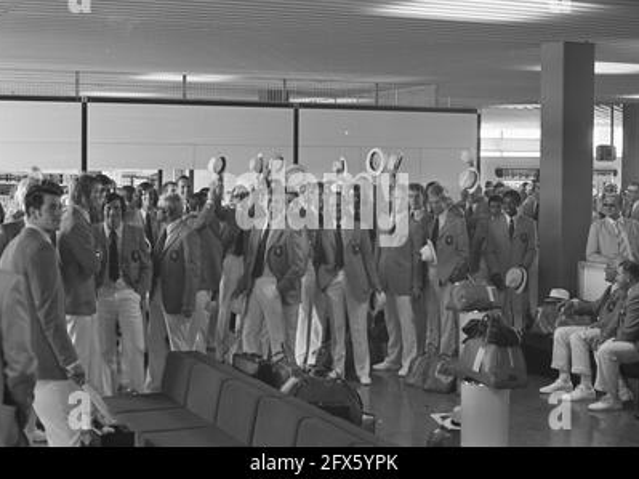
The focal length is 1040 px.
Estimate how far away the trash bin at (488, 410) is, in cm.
453.1
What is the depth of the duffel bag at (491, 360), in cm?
484.0
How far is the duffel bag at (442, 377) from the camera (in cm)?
899.2
